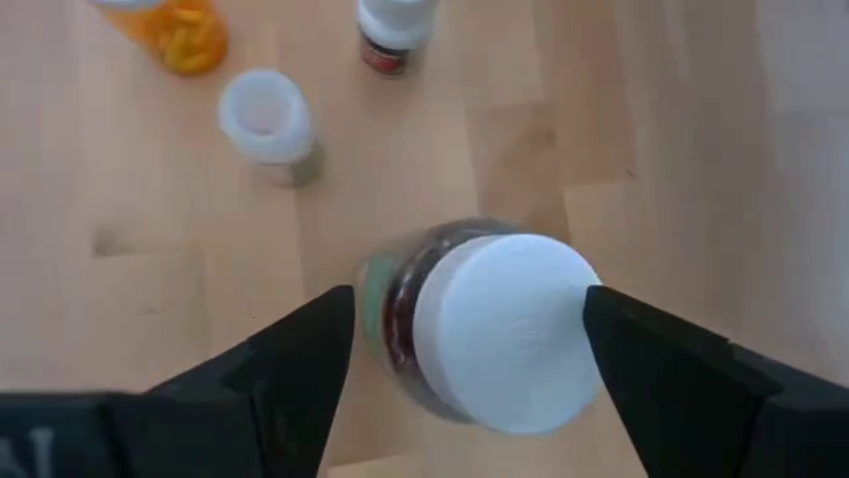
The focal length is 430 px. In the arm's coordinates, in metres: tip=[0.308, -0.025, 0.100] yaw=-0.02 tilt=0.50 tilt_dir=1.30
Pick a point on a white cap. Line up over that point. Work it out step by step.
White cap: pixel (571, 312)
Going straight down, the gripper lands at: (464, 313)
Offset right in the image ≈ 0.025 m
Offset up in the image ≈ 0.000 m
Image right, in the arm's axes = (cos(yaw), sin(yaw)) = (cos(-0.02), sin(-0.02)) = (1.000, -0.020)
Image up, in the arm's axes = (-sin(yaw), cos(yaw)) = (0.020, 1.000)
Move = offset right × image right + offset up × image up = 0.025 × (1.000, -0.020) + 0.000 × (0.020, 1.000) = (0.025, -0.001) m
New position = tip + move = (0.308, -0.025) + (0.025, -0.001) = (0.333, -0.026) m
Distance to move = √(0.025² + (-0.001)²) = 0.025 m
Lined up before the move (within 0.02 m)? 0.025 ≥ 0.02, so no
